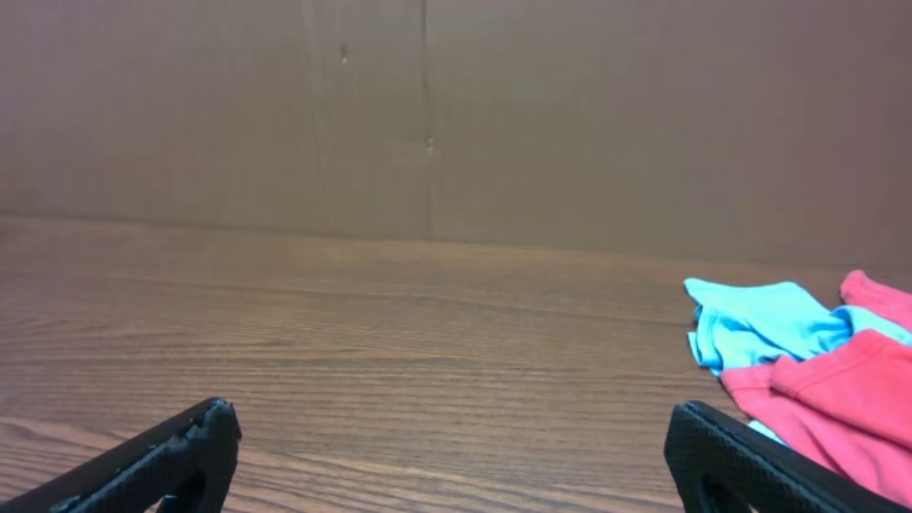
Input: Distance the end effector must still advance to draw level with the red cloth @ (831, 399) (mm)? No need to be exact. Format: JSON
Output: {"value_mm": 178}
Input: Left of the end effector or right of it, where's the red cloth @ (831, 399)? Format: JSON
Output: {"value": "right"}
